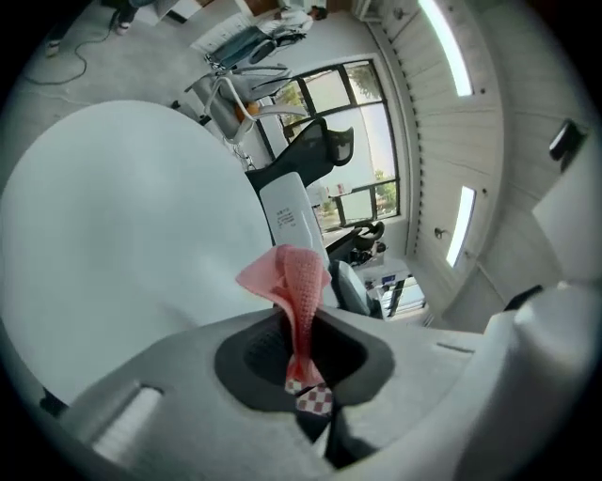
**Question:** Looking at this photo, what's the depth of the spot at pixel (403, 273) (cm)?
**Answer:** roughly 387.8 centimetres

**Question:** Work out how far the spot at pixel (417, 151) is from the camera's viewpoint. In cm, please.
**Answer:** roughly 209.1 centimetres

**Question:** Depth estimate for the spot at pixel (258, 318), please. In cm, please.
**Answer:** roughly 7.8 centimetres

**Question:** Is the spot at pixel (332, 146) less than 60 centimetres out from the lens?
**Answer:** no

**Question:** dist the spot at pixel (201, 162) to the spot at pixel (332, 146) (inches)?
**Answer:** roughly 33.5 inches

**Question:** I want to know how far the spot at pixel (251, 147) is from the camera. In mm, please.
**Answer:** roughly 1984 millimetres

